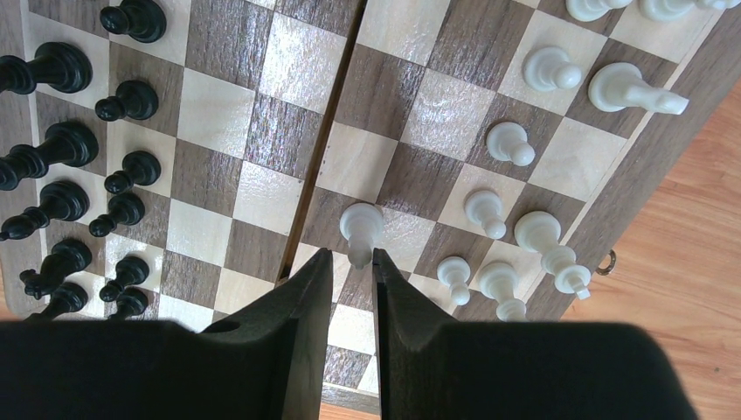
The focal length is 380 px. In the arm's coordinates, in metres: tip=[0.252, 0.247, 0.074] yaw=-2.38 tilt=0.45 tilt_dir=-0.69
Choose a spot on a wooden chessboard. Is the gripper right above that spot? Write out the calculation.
Wooden chessboard: pixel (243, 67)
Where the gripper would land: (354, 245)
Offset right in the image ~ -0.044 m
Offset up in the image ~ 0.068 m
Image right, in the arm's axes = (cos(yaw), sin(yaw)) = (cos(-2.38), sin(-2.38)) = (-0.724, -0.690)
Image up, in the arm's axes = (-sin(yaw), cos(yaw)) = (0.690, -0.724)
Move = offset right * image right + offset up * image up = -0.044 * (-0.724, -0.690) + 0.068 * (0.690, -0.724) = (0.079, -0.019) m
Goal = tip + move = (0.252, 0.247) + (0.079, -0.019) = (0.331, 0.228) m
Length of the move = sqrt(0.079**2 + (-0.019)**2) = 0.081 m
Lined up (within 0.02 m)? 0.081 >= 0.02, so no
